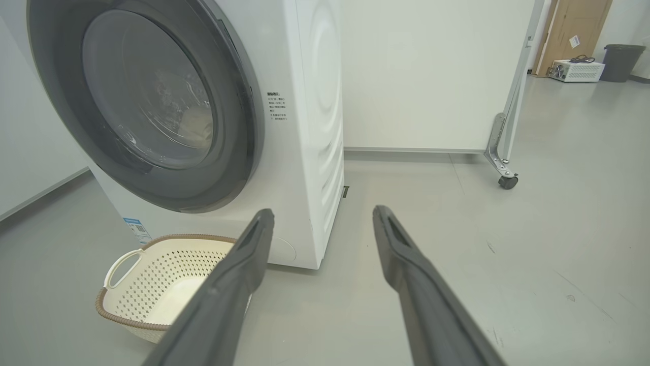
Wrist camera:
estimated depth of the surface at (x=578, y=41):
2.249 m
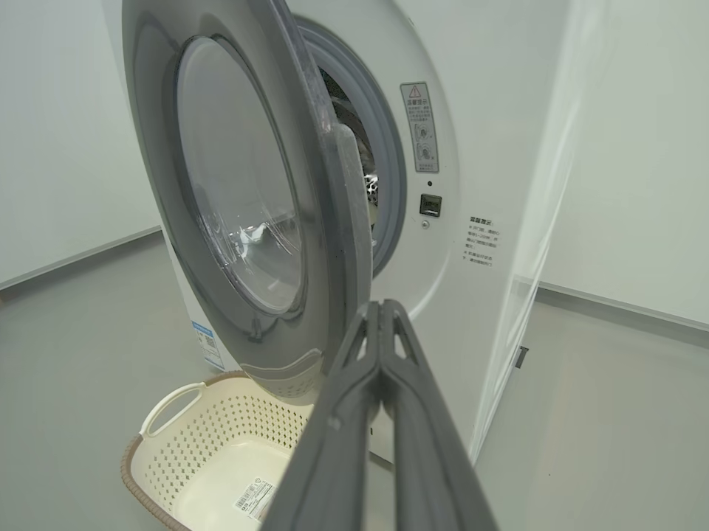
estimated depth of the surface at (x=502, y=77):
0.275 m
